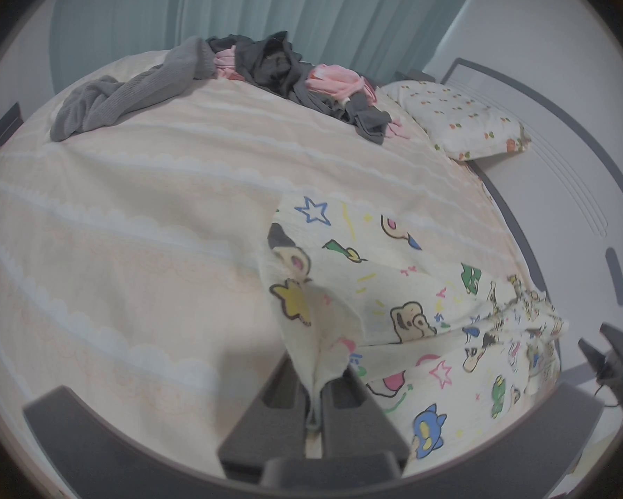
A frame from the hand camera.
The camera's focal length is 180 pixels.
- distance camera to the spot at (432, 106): 48.2 centimeters
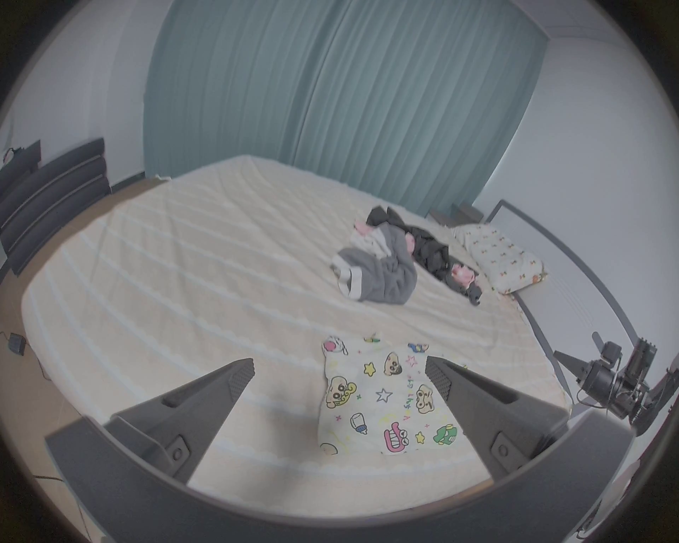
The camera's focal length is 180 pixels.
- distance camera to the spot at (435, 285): 60.5 centimeters
